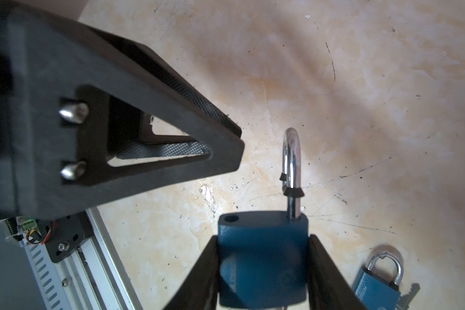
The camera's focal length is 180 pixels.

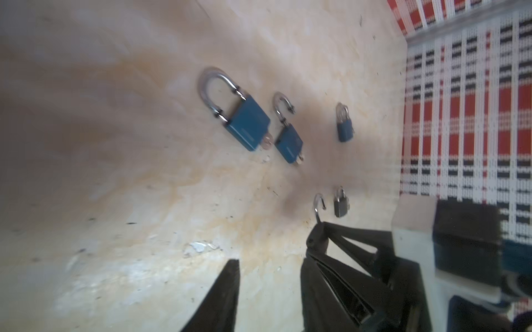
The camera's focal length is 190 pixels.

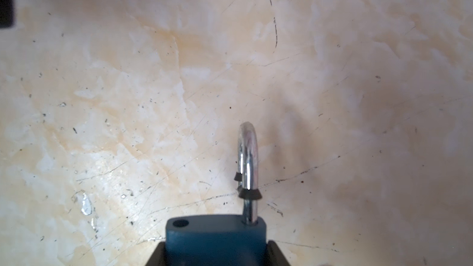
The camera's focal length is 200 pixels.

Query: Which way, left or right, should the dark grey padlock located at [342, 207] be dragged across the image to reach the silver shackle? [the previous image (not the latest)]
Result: Left
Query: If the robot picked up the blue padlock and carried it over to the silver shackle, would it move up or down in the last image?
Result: Up
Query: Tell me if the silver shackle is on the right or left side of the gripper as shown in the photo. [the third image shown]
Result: Right
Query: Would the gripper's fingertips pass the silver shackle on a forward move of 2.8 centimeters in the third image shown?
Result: Yes
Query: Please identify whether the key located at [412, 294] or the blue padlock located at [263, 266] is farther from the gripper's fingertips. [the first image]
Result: The key
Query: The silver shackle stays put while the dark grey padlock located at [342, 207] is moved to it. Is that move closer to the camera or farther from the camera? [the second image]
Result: Closer
